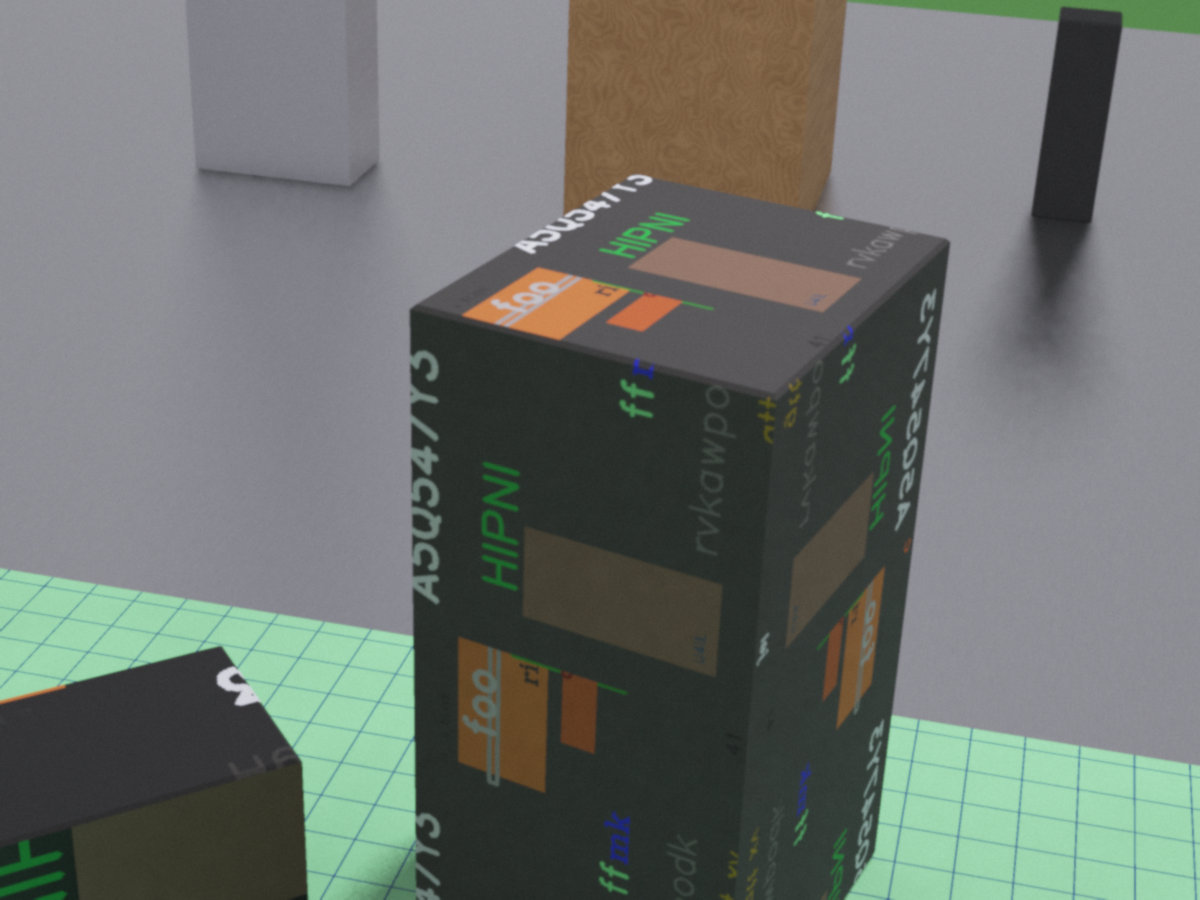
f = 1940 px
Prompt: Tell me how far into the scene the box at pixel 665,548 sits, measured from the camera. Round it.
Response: 12 in

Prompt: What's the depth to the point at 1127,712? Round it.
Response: 79 in

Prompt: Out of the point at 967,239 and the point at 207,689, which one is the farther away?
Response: the point at 967,239

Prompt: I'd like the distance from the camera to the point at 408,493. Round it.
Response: 94 in

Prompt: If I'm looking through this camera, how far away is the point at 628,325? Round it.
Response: 12 in

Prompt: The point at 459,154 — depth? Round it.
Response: 140 in

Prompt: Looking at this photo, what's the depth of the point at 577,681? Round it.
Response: 13 in

